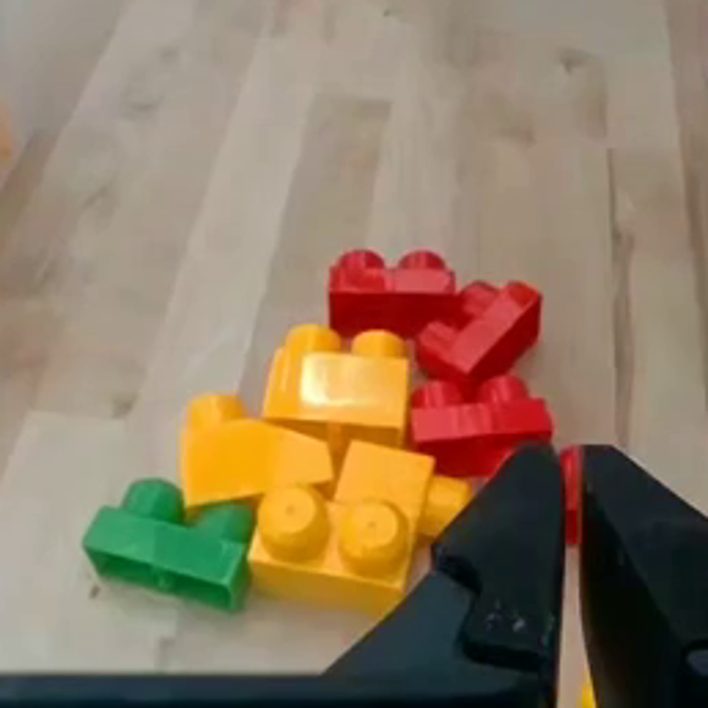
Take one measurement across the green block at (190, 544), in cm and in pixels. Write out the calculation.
Real size ≈ 6.4 cm
Opposite edges: (94, 518), (245, 560)
Apparent size = √((245 − 94)² + (560 − 518)²) = 157 px
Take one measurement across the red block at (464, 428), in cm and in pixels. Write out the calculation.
Real size ≈ 6.3 cm
Opposite edges: (410, 433), (549, 422)
Apparent size = √((549 − 410)² + (433 − 422)²) = 139 px
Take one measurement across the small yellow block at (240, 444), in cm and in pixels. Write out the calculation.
Real size ≈ 5.4 cm
Opposite edges: (182, 454), (307, 434)
Apparent size = √((307 − 182)² + (454 − 434)²) = 127 px
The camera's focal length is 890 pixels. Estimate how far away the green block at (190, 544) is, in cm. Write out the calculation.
Distance = focal length × real size ÷ apparent size = 890 × 6.4 ÷ 157 = 36.3 cm
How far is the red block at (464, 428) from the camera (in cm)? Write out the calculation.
Distance = focal length × real size ÷ apparent size = 890 × 6.3 ÷ 139 = 40.3 cm
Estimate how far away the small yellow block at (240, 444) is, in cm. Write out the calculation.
Distance = focal length × real size ÷ apparent size = 890 × 5.4 ÷ 127 = 37.8 cm
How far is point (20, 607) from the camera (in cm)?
36.6
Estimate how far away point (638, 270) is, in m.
0.51
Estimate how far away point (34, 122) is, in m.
0.53
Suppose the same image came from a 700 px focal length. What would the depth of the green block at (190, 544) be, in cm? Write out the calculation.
Distance = focal length × real size ÷ apparent size = 700 × 6.4 ÷ 157 = 28.5 cm
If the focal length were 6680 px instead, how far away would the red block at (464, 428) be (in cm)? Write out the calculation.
Distance = focal length × real size ÷ apparent size = 6680 × 6.3 ÷ 139 = 302.8 cm
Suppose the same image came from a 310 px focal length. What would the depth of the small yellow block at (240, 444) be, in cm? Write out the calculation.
Distance = focal length × real size ÷ apparent size = 310 × 5.4 ÷ 127 = 13.2 cm
